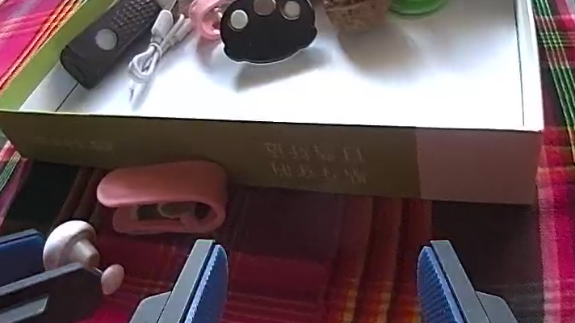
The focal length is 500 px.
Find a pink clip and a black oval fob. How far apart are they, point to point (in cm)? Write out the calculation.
Pink clip: pixel (207, 10), depth ≈ 25.1 cm
Black oval fob: pixel (265, 24), depth ≈ 23.3 cm
Gap in the image plane ≈ 3.5 cm
Depth gap = 25.1 - 23.3 = 1.8 cm
Distance = √(gap in the image plane² + depth gap²) = √(3.5² + 1.8²) = 3.9 cm
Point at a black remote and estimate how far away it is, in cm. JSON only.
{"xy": [103, 43], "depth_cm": 25.4}
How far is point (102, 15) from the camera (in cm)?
25.7
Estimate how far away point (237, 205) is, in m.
0.182
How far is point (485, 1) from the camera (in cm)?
23.6
